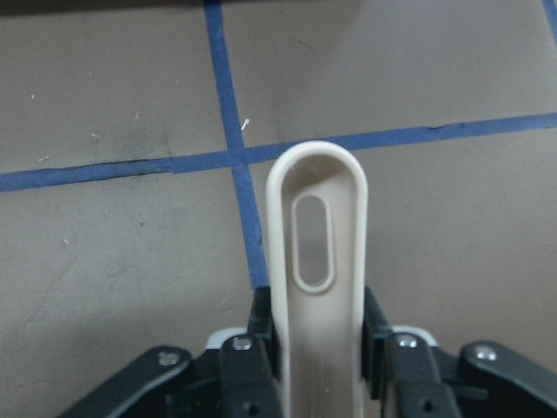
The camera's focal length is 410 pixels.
Q1. Compute the depth of the spot at pixel x=148, y=91 in camera coordinates.
A1. Looks like 0.236 m.

Q2. How much greater is the camera distance to the spot at pixel x=282, y=80 than to the spot at pixel x=148, y=357?
A2. The spot at pixel x=282, y=80 is 0.147 m farther back.

Q3. Seen from the camera, which is farther off, the spot at pixel x=32, y=147 or the spot at pixel x=357, y=298?
A3. The spot at pixel x=32, y=147 is the more distant one.

Q4. For the log: distance between the spot at pixel x=357, y=298 and the spot at pixel x=148, y=357?
A4. approx 0.069 m

Q5. So how far away from us is the spot at pixel x=247, y=146 in this picture?
A5. Close to 0.238 m.

Q6. Checking: how far is the spot at pixel x=291, y=128 from my camera right now?
A6. That's 0.245 m.

